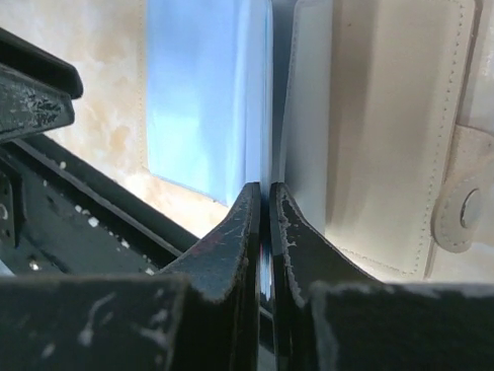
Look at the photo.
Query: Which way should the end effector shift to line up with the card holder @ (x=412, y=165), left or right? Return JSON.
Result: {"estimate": "right"}
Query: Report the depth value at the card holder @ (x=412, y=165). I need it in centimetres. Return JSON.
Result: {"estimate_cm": 15.6}
